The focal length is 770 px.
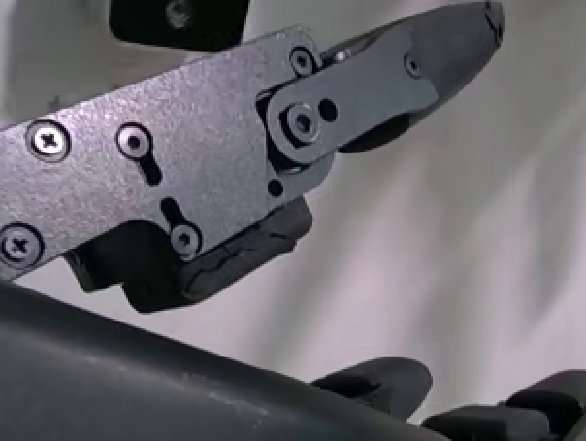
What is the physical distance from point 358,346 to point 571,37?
0.585 feet

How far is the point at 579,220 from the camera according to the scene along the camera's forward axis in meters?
0.414

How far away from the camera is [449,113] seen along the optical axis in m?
0.324

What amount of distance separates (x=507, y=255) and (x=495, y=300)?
0.031 meters

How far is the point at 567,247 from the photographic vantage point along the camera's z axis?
1.387 ft

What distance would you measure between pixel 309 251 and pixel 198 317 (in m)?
0.053

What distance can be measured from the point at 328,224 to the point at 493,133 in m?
0.089

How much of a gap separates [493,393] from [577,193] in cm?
14.6

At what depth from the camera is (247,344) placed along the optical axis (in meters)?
0.339

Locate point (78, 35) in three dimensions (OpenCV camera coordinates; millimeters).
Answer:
(-62, -54, 238)

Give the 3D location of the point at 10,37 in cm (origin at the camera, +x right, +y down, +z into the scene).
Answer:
(-7.8, -5.1, 23.0)

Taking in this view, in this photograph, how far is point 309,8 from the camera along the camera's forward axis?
268 millimetres

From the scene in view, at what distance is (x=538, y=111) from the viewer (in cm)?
35.0

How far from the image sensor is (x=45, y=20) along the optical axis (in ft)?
0.759

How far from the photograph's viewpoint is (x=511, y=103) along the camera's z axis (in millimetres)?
339

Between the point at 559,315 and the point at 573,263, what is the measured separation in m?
0.042

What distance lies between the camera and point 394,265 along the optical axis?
0.359m

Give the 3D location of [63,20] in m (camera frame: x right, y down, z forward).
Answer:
(-0.065, -0.057, 0.234)
